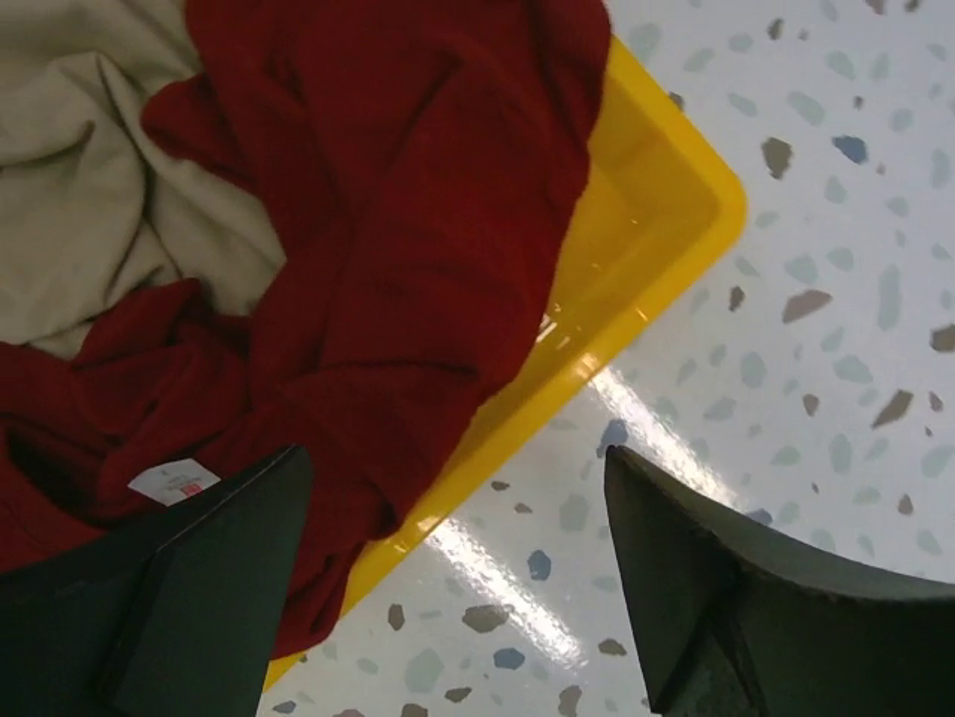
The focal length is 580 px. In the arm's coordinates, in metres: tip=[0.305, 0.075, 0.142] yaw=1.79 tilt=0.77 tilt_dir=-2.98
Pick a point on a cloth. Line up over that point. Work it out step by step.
Cloth: pixel (406, 135)
Going straight down, the gripper lands at: (452, 420)
Offset right in the picture ≈ -0.015 m
Offset up in the picture ≈ 0.097 m
Picture right, in the arm's axes = (cos(yaw), sin(yaw)) = (cos(1.79), sin(1.79)) = (-0.217, 0.976)
Picture up, in the arm's axes = (-sin(yaw), cos(yaw)) = (-0.976, -0.217)
Move = offset right × picture right + offset up × picture up = -0.015 × (-0.217, 0.976) + 0.097 × (-0.976, -0.217) = (-0.091, -0.036) m
New position = tip + move = (0.305, 0.075) + (-0.091, -0.036) = (0.214, 0.039) m
Distance to move = √((-0.091)² + (-0.036)²) = 0.098 m
Lined up to begin with (within 0.02 m)? 0.098 ≥ 0.02, so no
